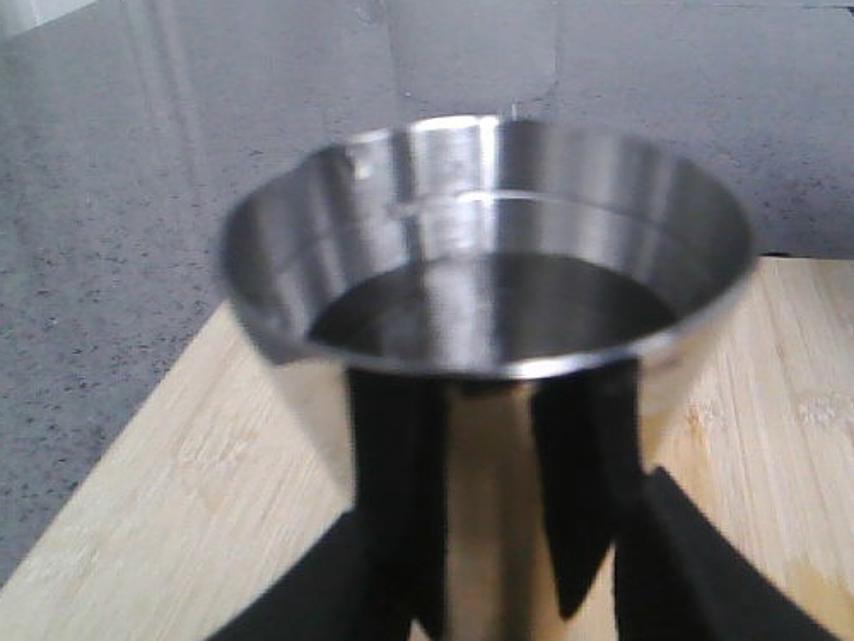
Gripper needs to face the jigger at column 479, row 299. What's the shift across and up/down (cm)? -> left 0.5 / up 3.7
